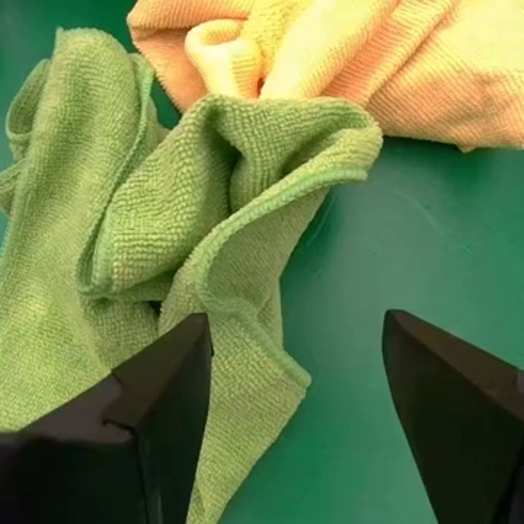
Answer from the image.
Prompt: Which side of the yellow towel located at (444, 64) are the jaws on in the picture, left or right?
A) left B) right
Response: A

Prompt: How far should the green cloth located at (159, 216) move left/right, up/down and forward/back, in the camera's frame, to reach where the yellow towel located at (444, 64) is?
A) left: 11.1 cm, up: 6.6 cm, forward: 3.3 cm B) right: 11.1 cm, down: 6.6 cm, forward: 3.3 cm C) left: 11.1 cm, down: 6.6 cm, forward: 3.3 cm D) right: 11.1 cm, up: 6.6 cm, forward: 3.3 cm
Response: D

